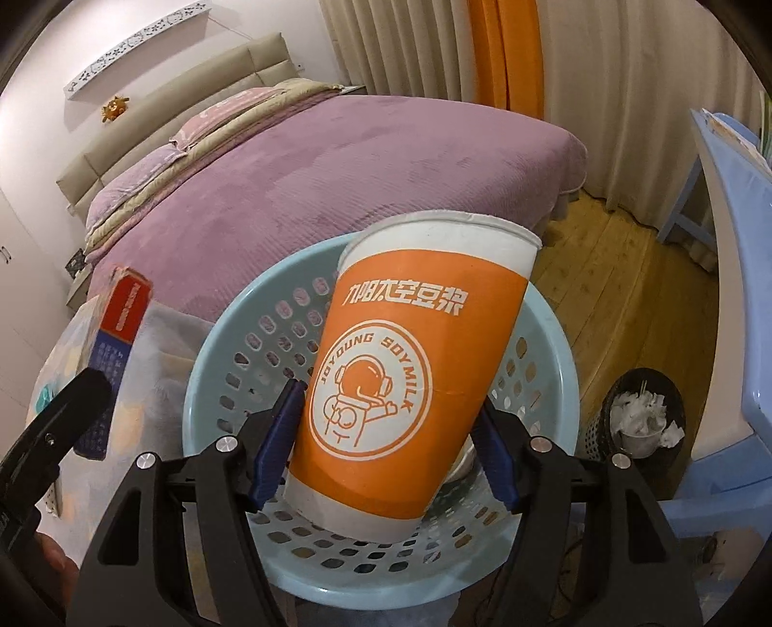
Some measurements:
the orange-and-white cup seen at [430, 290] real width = 5.8 cm
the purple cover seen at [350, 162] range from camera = 72.2 cm
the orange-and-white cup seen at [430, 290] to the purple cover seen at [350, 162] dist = 75.6 cm
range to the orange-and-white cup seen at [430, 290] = 9.1 cm
